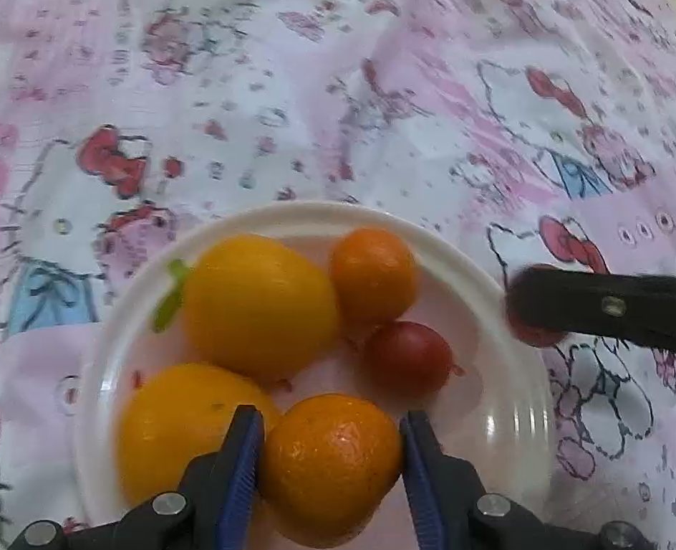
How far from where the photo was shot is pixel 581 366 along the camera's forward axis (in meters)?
0.190

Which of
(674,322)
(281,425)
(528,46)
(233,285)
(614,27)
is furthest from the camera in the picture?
(614,27)

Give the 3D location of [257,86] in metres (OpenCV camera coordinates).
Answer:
(-0.048, -0.116, 0.250)

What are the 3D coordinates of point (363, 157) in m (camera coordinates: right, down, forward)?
(0.015, -0.068, 0.249)

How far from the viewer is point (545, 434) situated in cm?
16.3

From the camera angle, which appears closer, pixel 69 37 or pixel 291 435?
pixel 291 435

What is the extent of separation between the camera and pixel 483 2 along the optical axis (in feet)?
1.112

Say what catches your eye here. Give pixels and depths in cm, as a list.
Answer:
- white plate (513, 423): 17.4 cm

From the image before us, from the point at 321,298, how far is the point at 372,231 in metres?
0.041

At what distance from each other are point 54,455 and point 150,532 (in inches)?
4.59

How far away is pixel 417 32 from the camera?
1.059 ft

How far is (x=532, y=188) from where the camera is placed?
0.246 metres

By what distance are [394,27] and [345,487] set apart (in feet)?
1.040

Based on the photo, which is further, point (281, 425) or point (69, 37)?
point (69, 37)

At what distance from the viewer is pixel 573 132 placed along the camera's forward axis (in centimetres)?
28.2

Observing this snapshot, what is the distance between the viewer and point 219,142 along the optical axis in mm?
228

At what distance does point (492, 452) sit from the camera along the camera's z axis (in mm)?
172

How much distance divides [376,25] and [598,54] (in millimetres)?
226
